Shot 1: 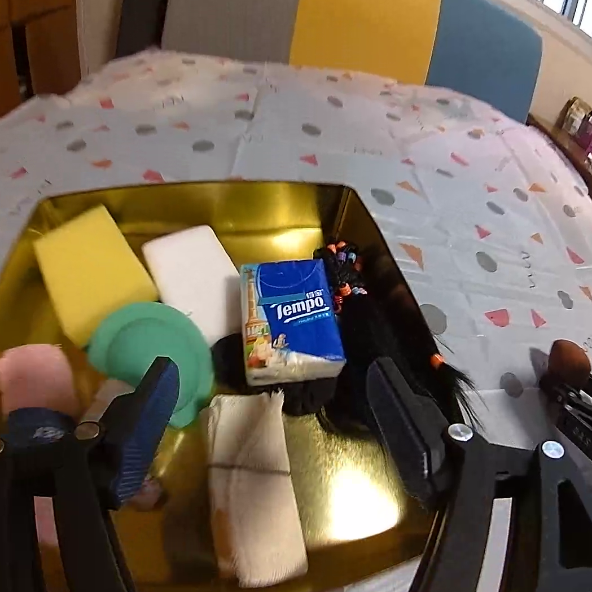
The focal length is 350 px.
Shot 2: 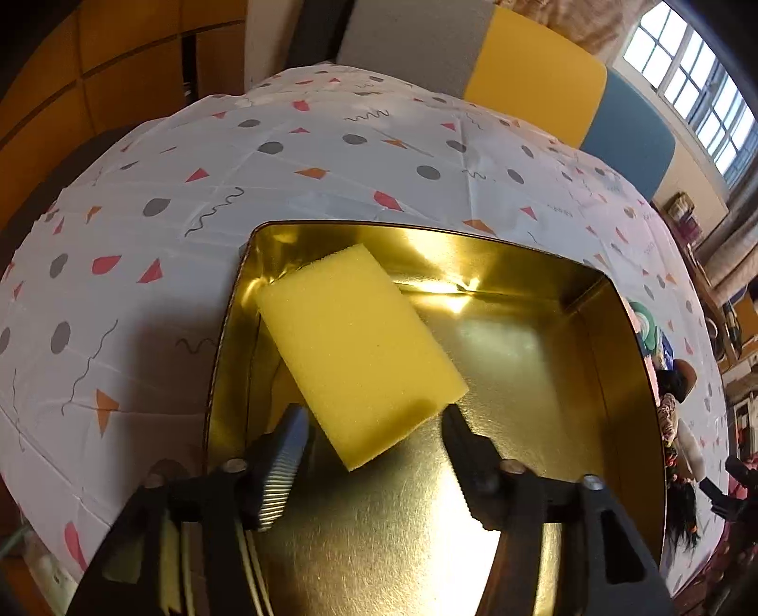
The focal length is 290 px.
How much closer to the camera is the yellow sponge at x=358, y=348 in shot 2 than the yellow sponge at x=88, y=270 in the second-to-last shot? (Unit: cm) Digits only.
8.3
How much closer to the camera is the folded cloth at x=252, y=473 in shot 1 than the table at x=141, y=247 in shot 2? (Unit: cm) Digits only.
2.8
